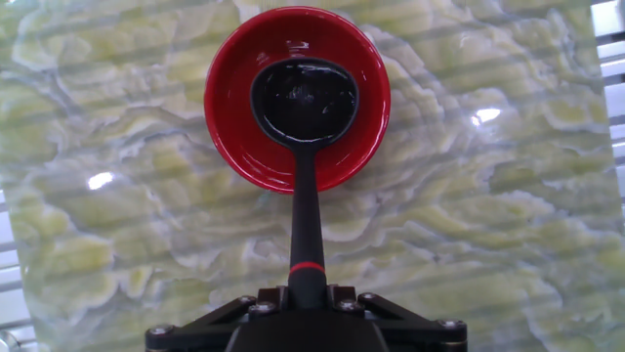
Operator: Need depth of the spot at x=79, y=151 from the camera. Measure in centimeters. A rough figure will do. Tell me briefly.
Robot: 44 cm from the camera.
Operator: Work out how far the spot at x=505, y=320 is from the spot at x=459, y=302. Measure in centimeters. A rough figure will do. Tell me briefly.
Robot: Close to 5 cm.
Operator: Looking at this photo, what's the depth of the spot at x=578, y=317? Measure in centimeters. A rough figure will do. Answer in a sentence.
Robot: I'd estimate 44 cm.
